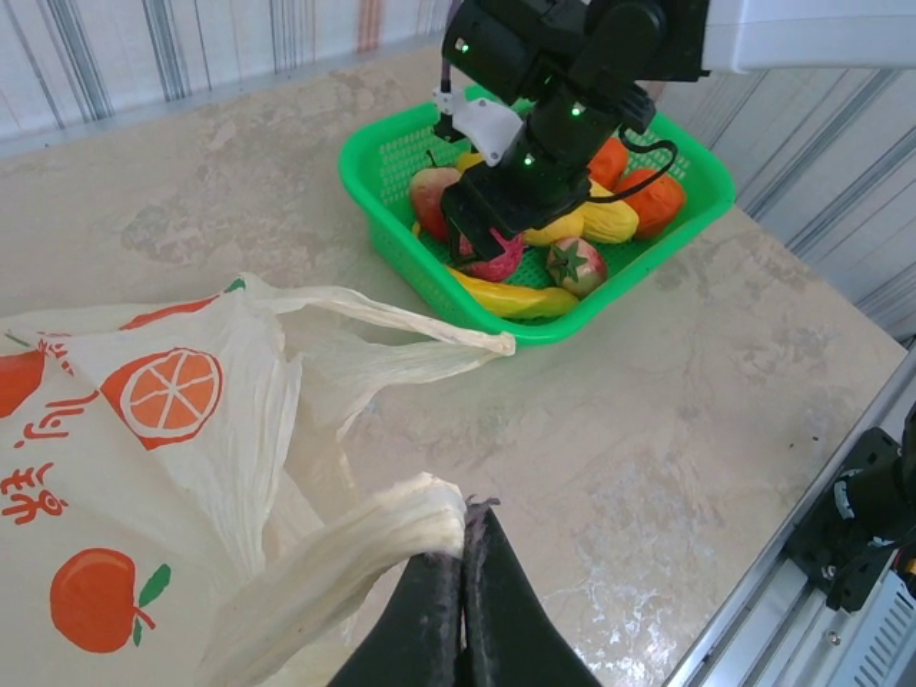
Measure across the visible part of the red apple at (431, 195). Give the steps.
True size ≈ 6.1 cm
Edge pixels: (425, 229), (437, 167)
Size in pixels = sqrt((437 - 425)^2 + (229 - 167)^2) = 63 px
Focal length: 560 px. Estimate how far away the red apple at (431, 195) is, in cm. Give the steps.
Distance = focal length * true size / size in pixels = 560 * 6.1 / 63 = 54.2 cm
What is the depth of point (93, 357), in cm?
25.6
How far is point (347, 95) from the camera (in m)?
0.675
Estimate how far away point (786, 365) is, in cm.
60.0
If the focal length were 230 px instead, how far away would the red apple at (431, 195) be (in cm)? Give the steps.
Distance = focal length * true size / size in pixels = 230 * 6.1 / 63 = 22.3 cm
